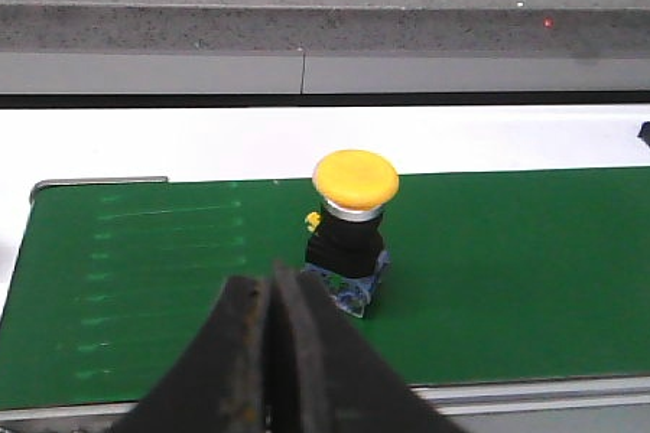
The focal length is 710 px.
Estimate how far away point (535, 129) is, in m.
0.600
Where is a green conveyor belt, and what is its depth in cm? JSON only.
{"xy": [530, 276], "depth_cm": 36.9}
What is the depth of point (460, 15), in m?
0.569
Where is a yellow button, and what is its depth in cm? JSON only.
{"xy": [357, 179], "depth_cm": 31.2}
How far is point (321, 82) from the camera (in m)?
0.615
